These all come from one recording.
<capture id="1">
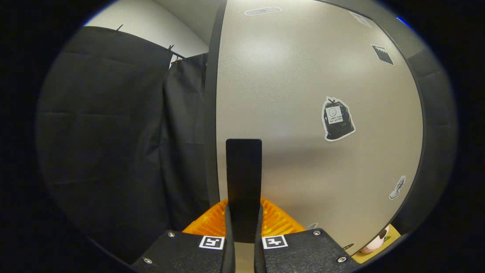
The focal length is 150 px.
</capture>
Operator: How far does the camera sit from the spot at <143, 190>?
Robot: ~78.4 cm
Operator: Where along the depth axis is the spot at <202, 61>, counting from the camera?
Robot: ~96.4 cm
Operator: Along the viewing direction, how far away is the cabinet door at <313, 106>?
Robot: ~13.5 cm
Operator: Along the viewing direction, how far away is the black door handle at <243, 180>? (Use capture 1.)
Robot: ~11.8 cm
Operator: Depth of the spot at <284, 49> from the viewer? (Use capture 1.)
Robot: ~13.8 cm
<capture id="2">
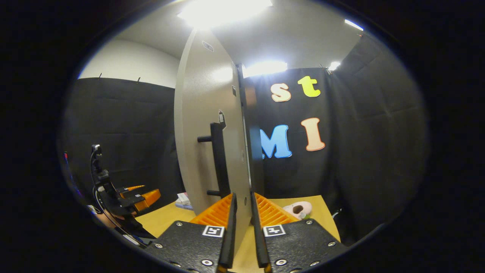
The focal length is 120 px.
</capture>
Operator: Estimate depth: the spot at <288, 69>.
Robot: ~102.0 cm
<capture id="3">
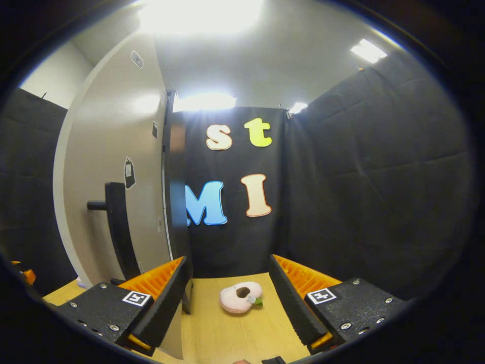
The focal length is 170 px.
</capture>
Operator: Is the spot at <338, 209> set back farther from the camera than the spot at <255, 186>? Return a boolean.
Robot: False
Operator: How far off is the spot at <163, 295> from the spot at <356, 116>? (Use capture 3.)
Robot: ~97.4 cm
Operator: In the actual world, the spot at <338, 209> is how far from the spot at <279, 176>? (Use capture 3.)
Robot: ~47.7 cm
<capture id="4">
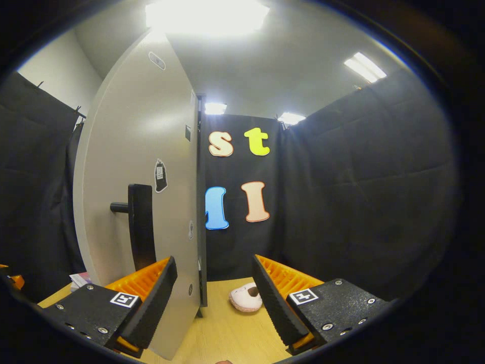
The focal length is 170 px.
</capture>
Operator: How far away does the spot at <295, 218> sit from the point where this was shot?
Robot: ~102.8 cm
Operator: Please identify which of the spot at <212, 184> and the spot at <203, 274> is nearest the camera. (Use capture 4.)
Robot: The spot at <203, 274>
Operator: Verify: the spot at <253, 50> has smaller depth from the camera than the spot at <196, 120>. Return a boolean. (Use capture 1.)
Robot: True
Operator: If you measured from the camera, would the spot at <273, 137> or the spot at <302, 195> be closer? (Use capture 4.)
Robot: The spot at <302, 195>
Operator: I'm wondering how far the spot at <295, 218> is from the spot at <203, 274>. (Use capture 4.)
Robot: ~78.8 cm
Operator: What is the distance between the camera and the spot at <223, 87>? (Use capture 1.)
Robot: ~15.7 cm
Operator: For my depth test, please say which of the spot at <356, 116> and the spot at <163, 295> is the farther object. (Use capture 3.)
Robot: The spot at <356, 116>
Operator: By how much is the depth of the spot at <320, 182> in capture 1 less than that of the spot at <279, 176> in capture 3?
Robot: 92.4 cm
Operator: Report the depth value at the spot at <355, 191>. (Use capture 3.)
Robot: ~63.4 cm
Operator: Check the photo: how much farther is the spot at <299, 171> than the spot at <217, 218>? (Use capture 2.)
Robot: ~79.7 cm
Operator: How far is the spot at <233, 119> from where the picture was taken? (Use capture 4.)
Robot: ~124.1 cm
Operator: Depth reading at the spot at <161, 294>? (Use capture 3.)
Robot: ~6.7 cm
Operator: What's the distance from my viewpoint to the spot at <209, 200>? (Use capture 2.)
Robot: ~16.1 cm
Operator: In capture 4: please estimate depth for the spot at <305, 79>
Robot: ~188.0 cm
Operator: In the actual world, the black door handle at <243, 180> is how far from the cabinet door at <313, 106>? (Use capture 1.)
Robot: ~11.3 cm
